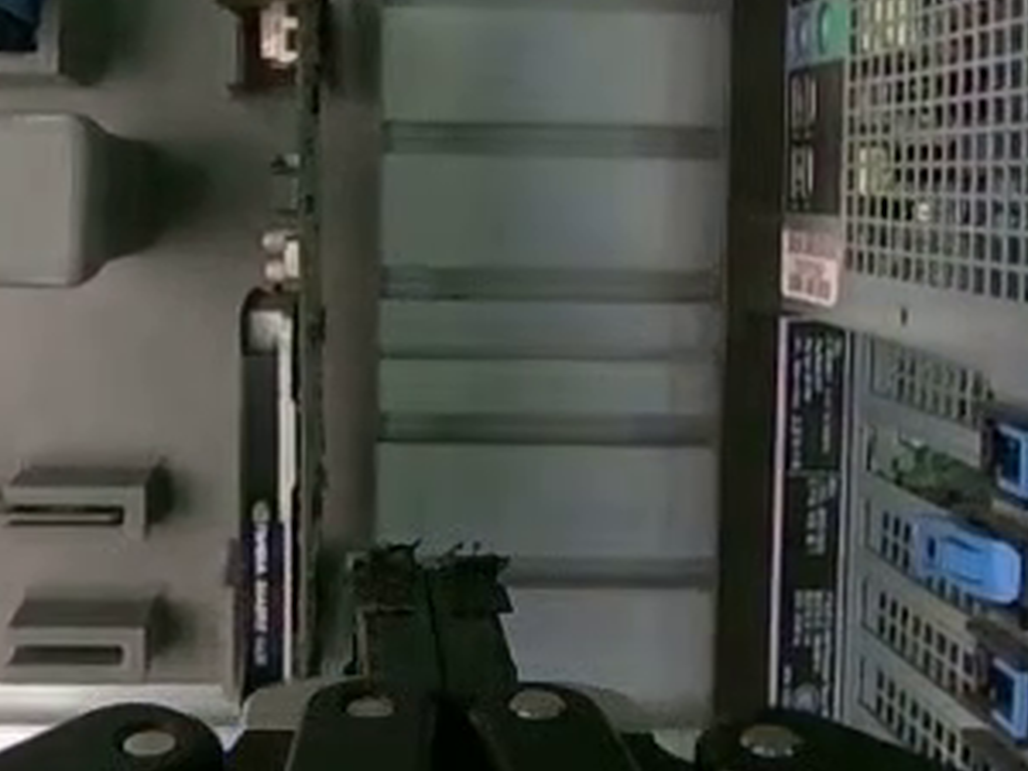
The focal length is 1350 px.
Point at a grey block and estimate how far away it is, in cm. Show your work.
Pixel: (29, 197)
Edge pixels: (34, 114), (34, 286)
Apparent span = 286 - 114 = 172 px
Actual span ~ 2.8 cm
Depth = focal length * actual span / apparent span = 1350 * 2.8 / 172 = 22.0 cm
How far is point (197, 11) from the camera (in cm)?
36.1
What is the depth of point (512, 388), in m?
0.369
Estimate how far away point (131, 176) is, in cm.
31.4
